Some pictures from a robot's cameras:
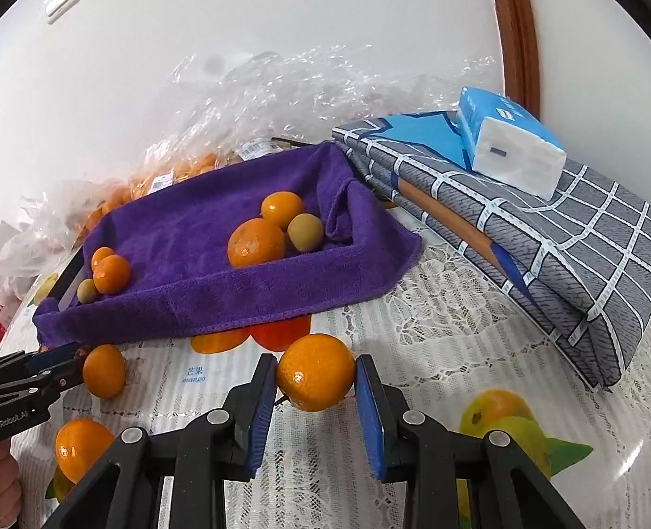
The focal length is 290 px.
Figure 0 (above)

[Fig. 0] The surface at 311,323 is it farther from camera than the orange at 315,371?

yes

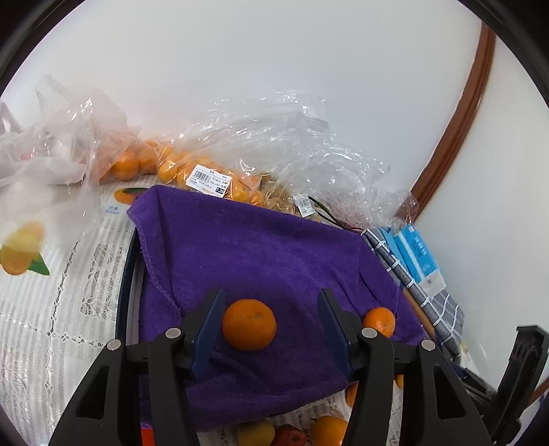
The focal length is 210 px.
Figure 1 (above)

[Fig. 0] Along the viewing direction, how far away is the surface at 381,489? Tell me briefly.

About 9.1 cm.

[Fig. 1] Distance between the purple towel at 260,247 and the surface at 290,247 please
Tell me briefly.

Roughly 4.6 cm in a straight line.

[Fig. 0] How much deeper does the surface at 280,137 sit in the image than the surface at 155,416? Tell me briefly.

Estimated 23.4 cm.

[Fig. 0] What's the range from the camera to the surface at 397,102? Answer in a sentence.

It's about 37.9 cm away.

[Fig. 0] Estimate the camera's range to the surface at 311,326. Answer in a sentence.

It's roughly 16.5 cm from the lens.

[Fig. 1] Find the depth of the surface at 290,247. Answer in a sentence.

It's roughly 27.7 cm from the lens.

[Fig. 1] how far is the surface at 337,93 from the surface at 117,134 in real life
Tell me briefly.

Roughly 39.0 cm.

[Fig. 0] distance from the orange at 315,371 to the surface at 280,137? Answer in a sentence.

My estimate is 34.3 cm.

